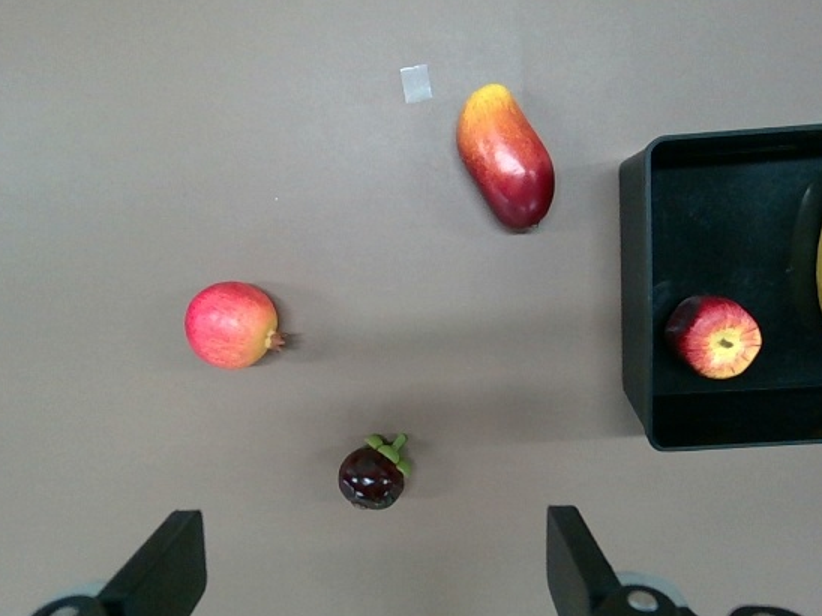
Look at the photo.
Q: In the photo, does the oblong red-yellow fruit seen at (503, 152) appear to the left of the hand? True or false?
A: false
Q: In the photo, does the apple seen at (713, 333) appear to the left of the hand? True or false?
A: false
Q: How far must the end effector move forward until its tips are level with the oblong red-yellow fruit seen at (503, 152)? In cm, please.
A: The oblong red-yellow fruit seen at (503, 152): 31.6 centimetres.
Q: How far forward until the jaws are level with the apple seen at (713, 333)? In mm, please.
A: Estimated 310 millimetres.
